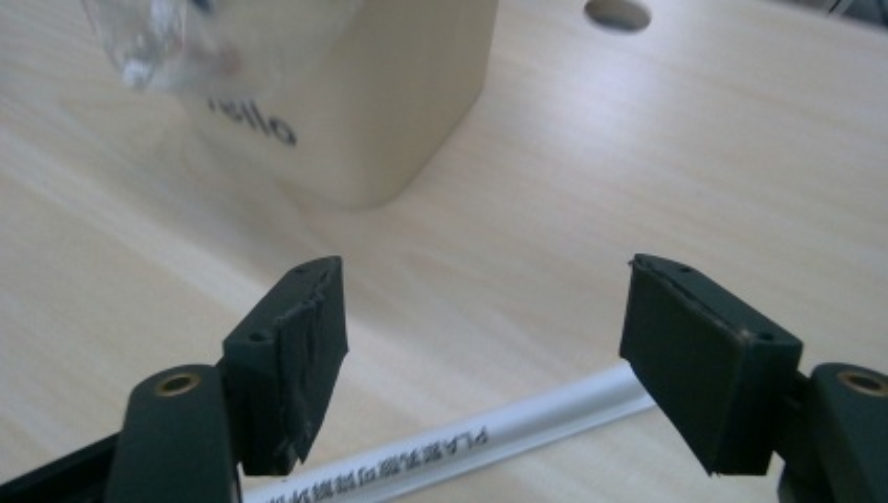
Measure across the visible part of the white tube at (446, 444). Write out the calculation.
Actual size ≈ 1.8 cm
Edges: (441, 428), (456, 474)
Apparent size = √((456 − 441)² + (474 − 428)²) = 48 px
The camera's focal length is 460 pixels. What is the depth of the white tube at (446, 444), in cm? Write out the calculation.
Depth = focal length × actual size / apparent size = 460 × 1.8 / 48 = 17.2 cm
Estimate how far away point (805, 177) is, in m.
0.259
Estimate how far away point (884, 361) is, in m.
0.205
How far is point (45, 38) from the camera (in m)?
0.307
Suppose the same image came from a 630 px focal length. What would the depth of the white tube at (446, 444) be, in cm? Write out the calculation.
Depth = focal length × actual size / apparent size = 630 × 1.8 / 48 = 23.6 cm
